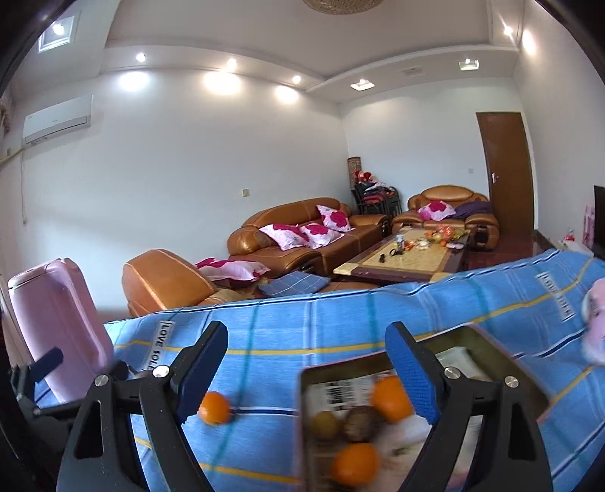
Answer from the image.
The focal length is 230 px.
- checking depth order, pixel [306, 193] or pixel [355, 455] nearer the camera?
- pixel [355, 455]
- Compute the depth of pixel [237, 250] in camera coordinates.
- 2.34 m
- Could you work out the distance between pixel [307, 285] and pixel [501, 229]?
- 3.61 m
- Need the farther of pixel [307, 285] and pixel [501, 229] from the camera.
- pixel [501, 229]
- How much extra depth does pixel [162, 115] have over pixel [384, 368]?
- 1.49 m
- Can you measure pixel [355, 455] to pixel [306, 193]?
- 3.42 m
